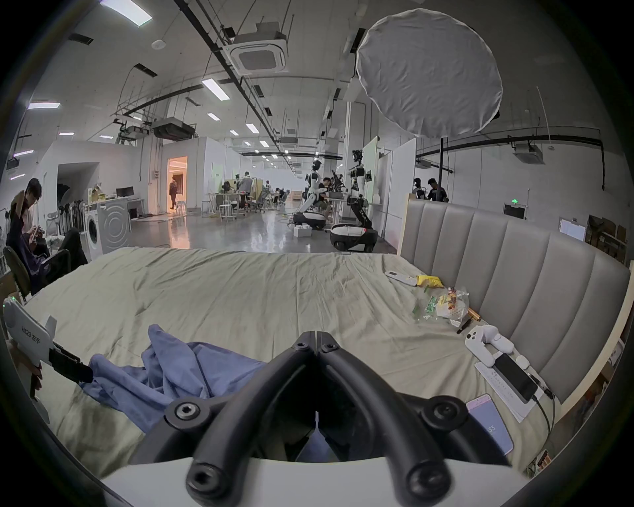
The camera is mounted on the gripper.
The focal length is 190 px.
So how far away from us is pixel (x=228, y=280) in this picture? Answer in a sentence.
The estimated depth of pixel (x=228, y=280) from the camera is 2.1 feet.
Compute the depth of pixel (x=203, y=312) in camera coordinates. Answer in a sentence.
In camera coordinates, pixel (x=203, y=312) has a depth of 1.5 feet.
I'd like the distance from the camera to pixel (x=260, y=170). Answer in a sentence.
In camera coordinates, pixel (x=260, y=170) has a depth of 21.0 feet.
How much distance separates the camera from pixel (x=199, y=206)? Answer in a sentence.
Pixel (x=199, y=206) sits 19.2 feet from the camera.
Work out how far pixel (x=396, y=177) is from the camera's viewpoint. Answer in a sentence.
In this image, the depth of pixel (x=396, y=177) is roughly 9.3 feet.
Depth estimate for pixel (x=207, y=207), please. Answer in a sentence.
The scene depth at pixel (x=207, y=207) is 19.4 feet.
